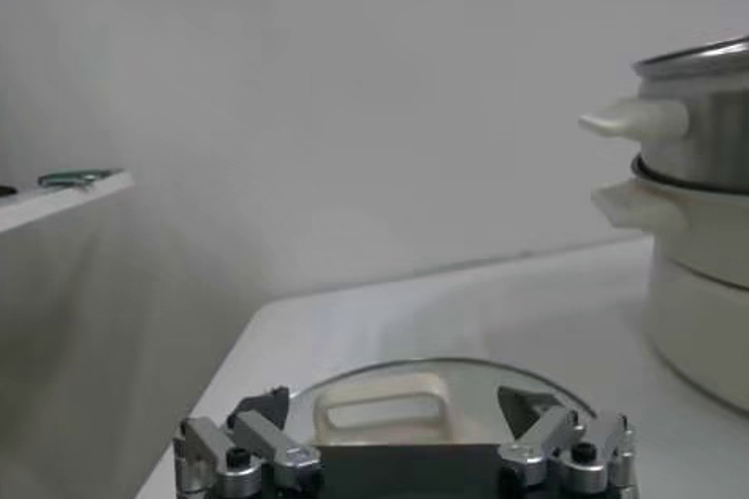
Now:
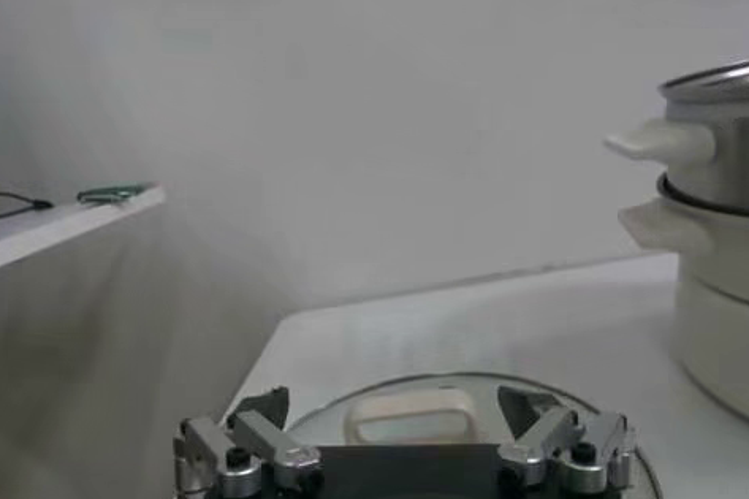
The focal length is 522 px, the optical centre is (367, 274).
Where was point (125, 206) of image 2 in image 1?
[90, 190]
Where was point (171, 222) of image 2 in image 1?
[142, 209]
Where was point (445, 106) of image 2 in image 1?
[422, 90]
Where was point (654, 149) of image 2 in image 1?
[626, 125]
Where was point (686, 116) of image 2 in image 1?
[660, 92]
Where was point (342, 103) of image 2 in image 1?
[317, 86]
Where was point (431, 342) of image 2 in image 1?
[407, 329]
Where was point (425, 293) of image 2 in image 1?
[402, 280]
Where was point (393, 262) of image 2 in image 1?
[370, 248]
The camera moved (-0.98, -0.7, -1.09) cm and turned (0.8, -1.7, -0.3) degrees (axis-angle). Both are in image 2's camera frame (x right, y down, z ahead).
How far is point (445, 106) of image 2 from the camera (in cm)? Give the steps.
Same point in image 1: (422, 90)
Lens distortion: small
With the camera's turn undone = (422, 90) rotated by (-0.8, 1.7, 0.3) degrees = (438, 98)
Disparity in y = 98 - 106 = -8 px, too small to triangulate
Estimated depth ≈ 63.6 cm
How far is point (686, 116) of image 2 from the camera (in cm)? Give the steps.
Same point in image 1: (660, 92)
Lens distortion: small
With the camera's turn undone = (660, 92) rotated by (-0.8, 1.7, 0.3) degrees = (680, 99)
Disparity in y = 99 - 116 = -17 px
Pixels from centre = 99 - 274 = -175 px
Depth = (focal length × move down - pixels from centre × move ahead) / disparity = (522 × (-0.7) - (-175) × (-1.09)) / (-17) = (-365.4 - 190.75) / (-17) = -556.15 / (-17) = 32.7 cm
